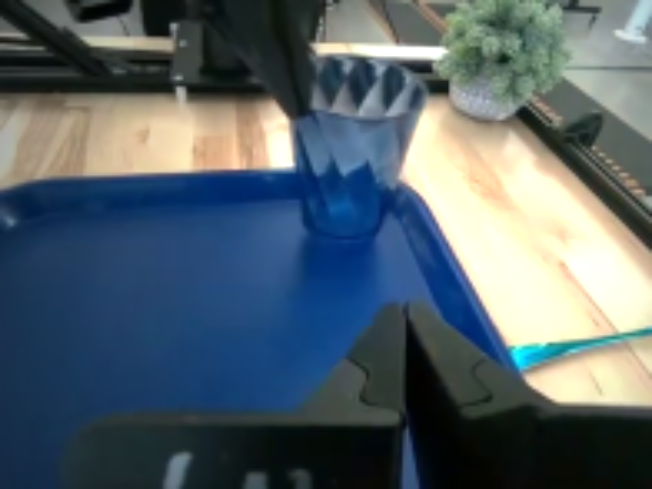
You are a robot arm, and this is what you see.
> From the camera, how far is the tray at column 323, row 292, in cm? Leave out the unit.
31.6
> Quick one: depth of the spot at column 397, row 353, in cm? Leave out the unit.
7.6
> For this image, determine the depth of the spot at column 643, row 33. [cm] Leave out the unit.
397.7
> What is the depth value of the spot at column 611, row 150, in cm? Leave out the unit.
229.6
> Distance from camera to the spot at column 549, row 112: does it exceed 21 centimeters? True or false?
true
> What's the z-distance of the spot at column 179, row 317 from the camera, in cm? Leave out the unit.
29.2
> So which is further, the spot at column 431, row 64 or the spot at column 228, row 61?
spot at column 431, row 64
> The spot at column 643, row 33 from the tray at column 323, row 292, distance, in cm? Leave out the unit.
512.9
